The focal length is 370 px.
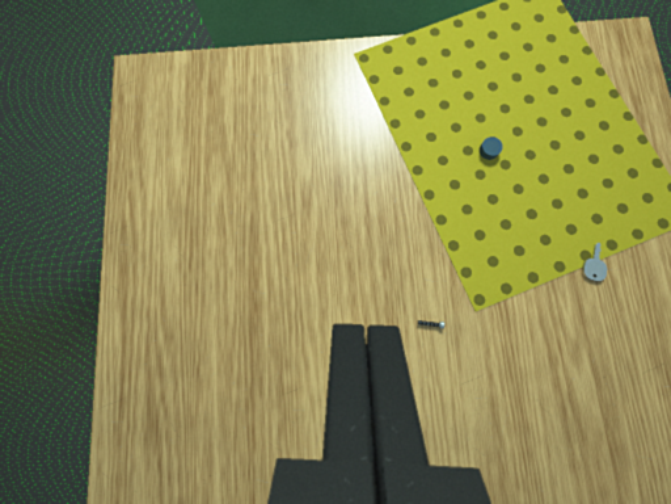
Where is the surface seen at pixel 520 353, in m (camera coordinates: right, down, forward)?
(0.187, 0.102, 0.372)

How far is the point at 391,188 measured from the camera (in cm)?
40.9

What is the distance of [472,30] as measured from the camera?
446 millimetres

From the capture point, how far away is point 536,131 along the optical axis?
1.371ft

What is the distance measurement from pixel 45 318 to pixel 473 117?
136.4cm

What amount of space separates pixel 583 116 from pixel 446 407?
1.175 feet

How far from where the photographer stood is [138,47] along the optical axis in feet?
4.463

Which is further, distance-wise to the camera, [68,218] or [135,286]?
[68,218]

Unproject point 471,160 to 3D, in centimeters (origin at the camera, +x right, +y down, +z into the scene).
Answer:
(15.2, -10.2, 41.3)

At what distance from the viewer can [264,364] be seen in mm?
375

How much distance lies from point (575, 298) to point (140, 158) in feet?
1.637

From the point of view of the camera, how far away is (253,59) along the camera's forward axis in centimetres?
44.5

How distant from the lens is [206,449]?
36.1 cm

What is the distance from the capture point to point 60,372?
113.8 centimetres

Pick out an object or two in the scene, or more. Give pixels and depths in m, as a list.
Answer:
- cap (490, 148): 0.403 m
- key (595, 267): 0.383 m
- bolt (431, 324): 0.374 m

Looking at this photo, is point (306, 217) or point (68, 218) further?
point (68, 218)

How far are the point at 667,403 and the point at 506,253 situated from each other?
0.206 meters

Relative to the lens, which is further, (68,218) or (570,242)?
(68,218)
